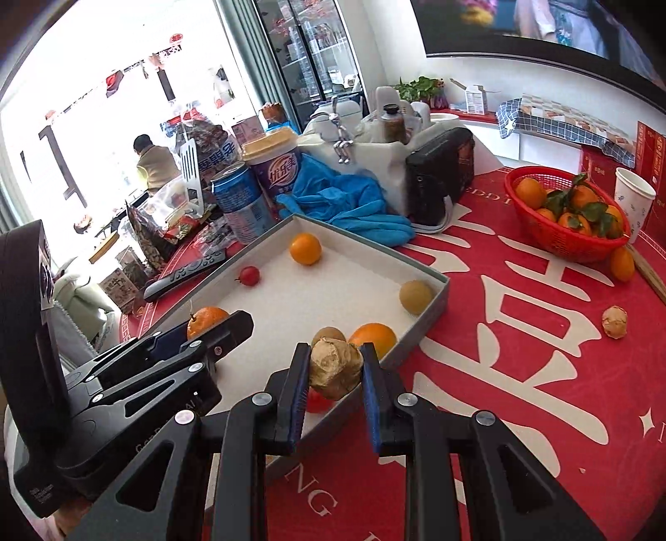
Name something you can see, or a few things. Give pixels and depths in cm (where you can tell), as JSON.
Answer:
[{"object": "red table", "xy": [520, 375], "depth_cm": 14.0}, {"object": "red basket", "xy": [562, 241]}, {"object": "tan papery fruit", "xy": [336, 366], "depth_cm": 10.2}]

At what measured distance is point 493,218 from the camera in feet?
0.869

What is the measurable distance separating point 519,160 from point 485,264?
146.4 cm

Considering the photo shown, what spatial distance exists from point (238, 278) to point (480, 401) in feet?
0.864

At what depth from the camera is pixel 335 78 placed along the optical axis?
163.0 cm

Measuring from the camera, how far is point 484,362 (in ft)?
0.519

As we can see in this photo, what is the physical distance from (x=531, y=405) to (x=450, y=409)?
0.061 m

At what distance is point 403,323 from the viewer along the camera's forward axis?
20.0cm

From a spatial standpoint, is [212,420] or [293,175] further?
[293,175]

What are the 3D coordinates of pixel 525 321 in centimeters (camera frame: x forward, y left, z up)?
(16.7, -15.5, -3.0)

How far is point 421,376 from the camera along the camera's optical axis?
167 mm

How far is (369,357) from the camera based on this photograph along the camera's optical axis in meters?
0.107

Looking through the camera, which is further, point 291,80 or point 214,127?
point 291,80

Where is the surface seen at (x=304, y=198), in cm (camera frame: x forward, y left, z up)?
(31.2, 4.0, 11.0)

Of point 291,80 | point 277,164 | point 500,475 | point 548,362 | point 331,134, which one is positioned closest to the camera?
point 500,475

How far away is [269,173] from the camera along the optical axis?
312 mm

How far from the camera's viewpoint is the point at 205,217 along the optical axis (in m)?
0.464

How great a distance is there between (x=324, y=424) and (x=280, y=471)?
4.7cm
